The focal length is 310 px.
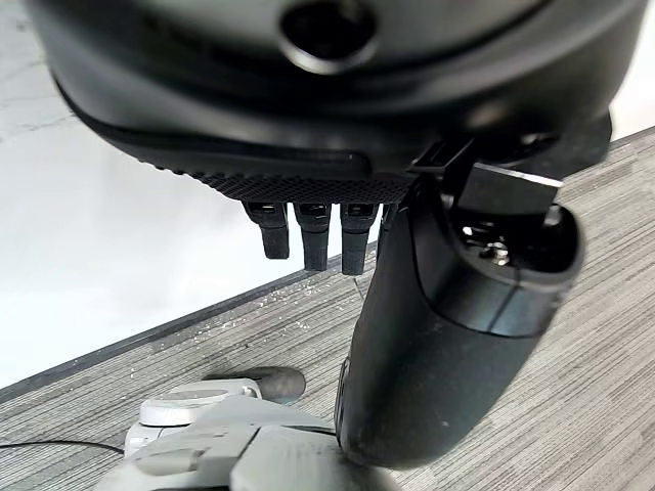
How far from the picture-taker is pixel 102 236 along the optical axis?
261 mm

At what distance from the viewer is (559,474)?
1.897 ft

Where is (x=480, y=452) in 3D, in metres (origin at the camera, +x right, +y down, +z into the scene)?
(0.245, 0.345, 0.553)

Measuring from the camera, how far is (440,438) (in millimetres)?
72

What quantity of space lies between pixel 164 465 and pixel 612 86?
150 millimetres

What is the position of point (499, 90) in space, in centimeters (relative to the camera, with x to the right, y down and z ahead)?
(2.6, -2.7, 5.1)

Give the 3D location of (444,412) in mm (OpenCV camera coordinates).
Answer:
(22, 33, 66)

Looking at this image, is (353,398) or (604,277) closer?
(353,398)

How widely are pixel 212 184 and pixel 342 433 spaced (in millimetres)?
74

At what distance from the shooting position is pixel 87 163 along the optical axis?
20.9 centimetres

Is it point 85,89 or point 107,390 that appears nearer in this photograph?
point 85,89

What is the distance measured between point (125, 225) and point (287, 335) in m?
0.323

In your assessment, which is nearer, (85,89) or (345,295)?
(85,89)

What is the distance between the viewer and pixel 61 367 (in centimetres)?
45.2

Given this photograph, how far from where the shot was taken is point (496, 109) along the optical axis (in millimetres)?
53

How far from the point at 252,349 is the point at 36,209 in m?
0.355

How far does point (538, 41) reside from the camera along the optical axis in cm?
4.4

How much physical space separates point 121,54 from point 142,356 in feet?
1.778

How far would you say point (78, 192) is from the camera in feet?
0.727

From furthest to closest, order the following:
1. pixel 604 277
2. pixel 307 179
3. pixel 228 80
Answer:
pixel 604 277, pixel 307 179, pixel 228 80

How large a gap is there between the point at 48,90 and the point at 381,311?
0.734ft

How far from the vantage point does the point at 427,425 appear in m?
0.069

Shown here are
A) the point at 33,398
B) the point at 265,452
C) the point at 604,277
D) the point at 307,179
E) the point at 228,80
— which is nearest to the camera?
the point at 228,80
